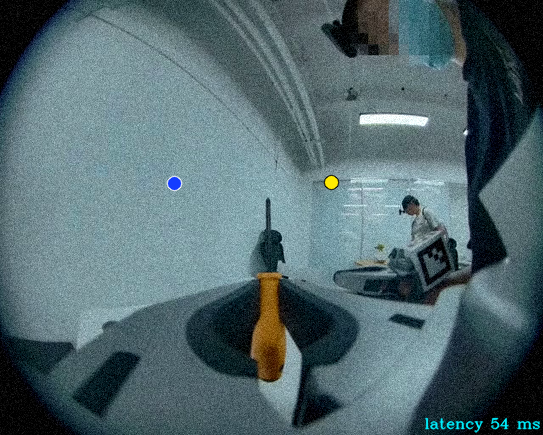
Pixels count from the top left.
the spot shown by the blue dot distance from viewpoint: 62.8 centimetres
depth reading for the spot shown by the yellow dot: 260.4 centimetres
